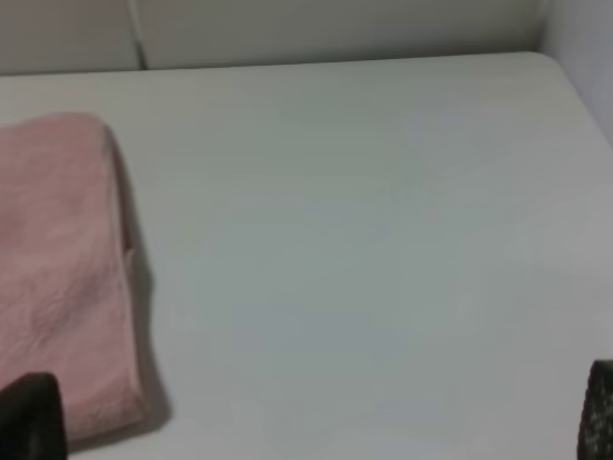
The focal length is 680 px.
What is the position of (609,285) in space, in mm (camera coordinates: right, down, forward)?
(213, 39, 483)

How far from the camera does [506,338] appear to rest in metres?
0.448

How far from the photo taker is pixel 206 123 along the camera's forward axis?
0.621 meters

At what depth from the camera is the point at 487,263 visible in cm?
49.6

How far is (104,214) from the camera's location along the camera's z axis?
1.675 feet

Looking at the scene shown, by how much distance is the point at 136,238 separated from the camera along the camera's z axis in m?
0.508

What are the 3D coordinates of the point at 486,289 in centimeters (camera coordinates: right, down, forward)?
(12.7, 4.2, 47.9)

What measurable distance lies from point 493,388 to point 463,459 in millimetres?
54

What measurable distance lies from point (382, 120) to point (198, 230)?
0.212 meters

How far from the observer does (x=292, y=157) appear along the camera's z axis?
0.584m

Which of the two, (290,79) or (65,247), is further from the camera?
(290,79)

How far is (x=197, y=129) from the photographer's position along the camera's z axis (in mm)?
612

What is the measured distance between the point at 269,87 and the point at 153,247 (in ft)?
0.779

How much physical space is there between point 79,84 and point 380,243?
35.7cm

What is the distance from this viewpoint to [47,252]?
0.482 metres

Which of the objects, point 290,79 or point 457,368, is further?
point 290,79

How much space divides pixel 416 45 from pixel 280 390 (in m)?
0.456

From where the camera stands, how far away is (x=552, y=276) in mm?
487

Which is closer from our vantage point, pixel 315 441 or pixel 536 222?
pixel 315 441

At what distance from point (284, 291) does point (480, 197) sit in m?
0.186

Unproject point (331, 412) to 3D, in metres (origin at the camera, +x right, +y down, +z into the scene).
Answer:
(0.015, 0.110, 0.407)
